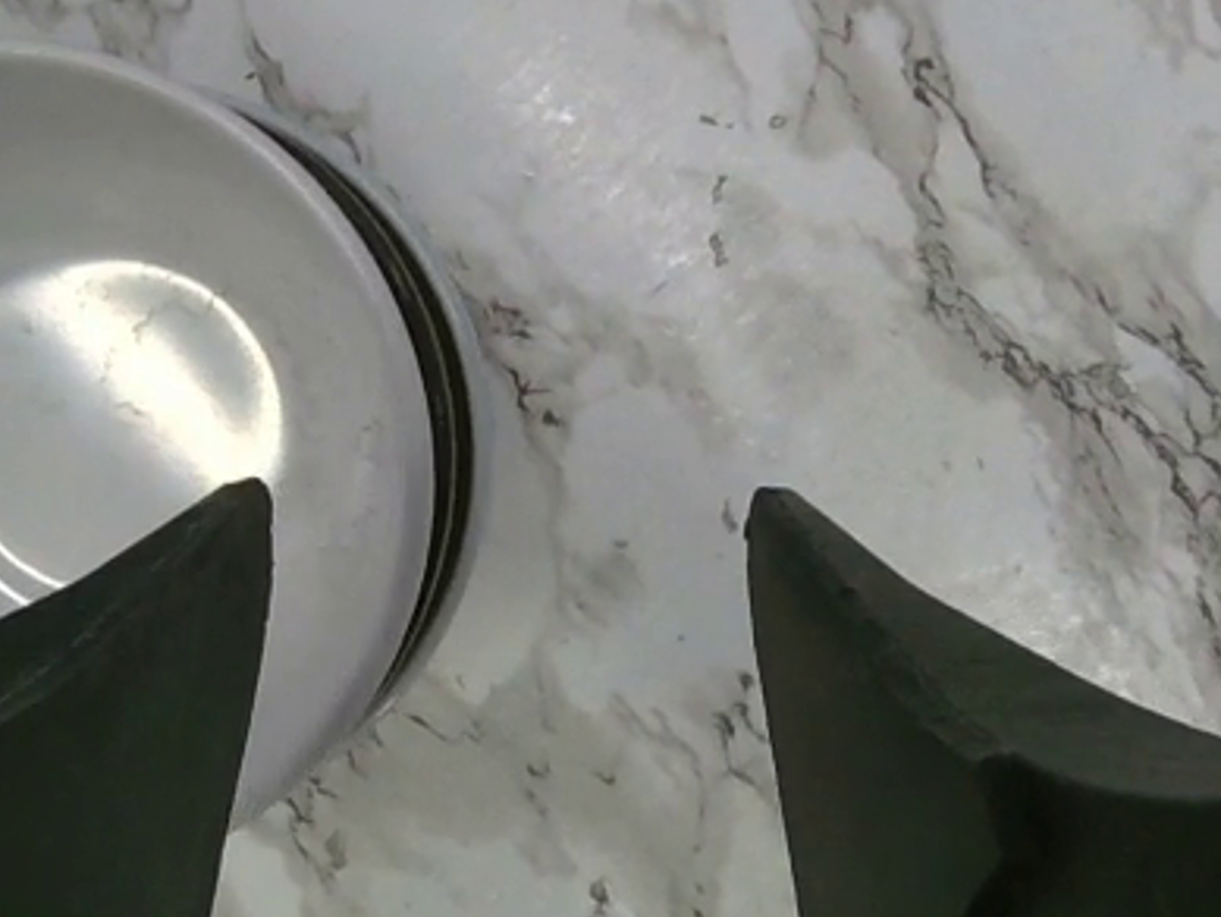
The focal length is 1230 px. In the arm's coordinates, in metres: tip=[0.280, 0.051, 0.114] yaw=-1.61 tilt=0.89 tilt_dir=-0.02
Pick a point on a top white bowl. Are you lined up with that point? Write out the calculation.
Top white bowl: at (61, 384)
Going straight down, the gripper lands at: (542, 462)
Error right in the picture ~ -0.093 m
Error up in the picture ~ 0.015 m
Picture right, in the arm's axes = (cos(yaw), sin(yaw)) = (cos(-1.61), sin(-1.61)) = (-0.039, -0.999)
Picture up, in the arm's axes = (-sin(yaw), cos(yaw)) = (0.999, -0.039)
Move = error right * picture right + error up * picture up = -0.093 * (-0.039, -0.999) + 0.015 * (0.999, -0.039) = (0.019, 0.092) m
Goal = tip + move = (0.280, 0.051) + (0.019, 0.092) = (0.299, 0.143) m
Length of the move = sqrt(0.019**2 + 0.092**2) = 0.094 m
Lined up (within 0.02 m)? 0.094 >= 0.02, so no
